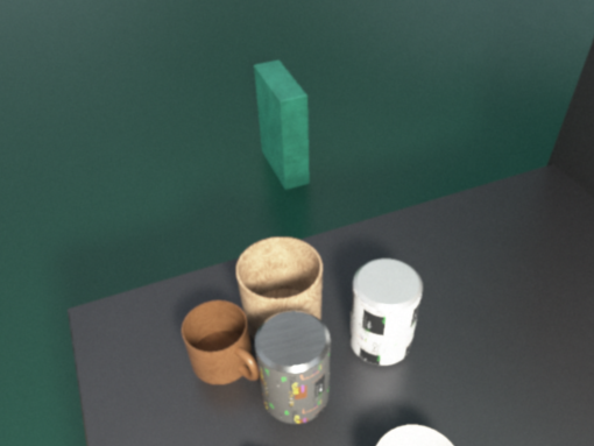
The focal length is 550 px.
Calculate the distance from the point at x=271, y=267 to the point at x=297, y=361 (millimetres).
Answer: about 190 mm
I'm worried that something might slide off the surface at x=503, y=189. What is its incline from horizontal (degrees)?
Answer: about 0 deg
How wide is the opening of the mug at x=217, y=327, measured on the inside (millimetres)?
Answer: about 69 mm
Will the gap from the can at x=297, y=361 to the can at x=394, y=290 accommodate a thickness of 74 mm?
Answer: no
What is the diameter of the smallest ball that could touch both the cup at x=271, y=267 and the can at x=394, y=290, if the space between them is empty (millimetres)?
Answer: about 38 mm
